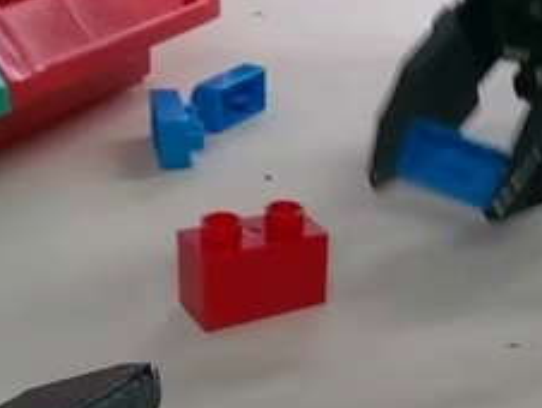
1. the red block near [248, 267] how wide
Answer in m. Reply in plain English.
Edge to edge, the red block near [248, 267] spans 0.03 m.
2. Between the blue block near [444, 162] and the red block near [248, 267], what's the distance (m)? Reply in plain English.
From the blue block near [444, 162] to the red block near [248, 267] it is 0.08 m.
